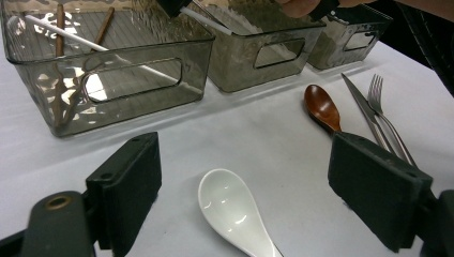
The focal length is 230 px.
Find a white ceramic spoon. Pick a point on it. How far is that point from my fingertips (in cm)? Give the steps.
Where the fingertips would meet: at (246, 144), depth ≈ 11.4 cm
White ceramic spoon: at (236, 214), depth ≈ 17.4 cm
Ahead = object depth - fingertip depth = 17.4 - 11.4 = 6.0 cm
Right of the fingertips ≈ -0.3 cm
Down from the fingertips ≈ 5.7 cm
Straight-line distance = √(ahead² + right² + down²) = √(6.0² + (-0.3)² + 5.7²) = 8.3 cm
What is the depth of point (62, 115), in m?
0.184
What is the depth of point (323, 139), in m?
0.265
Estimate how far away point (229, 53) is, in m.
0.247
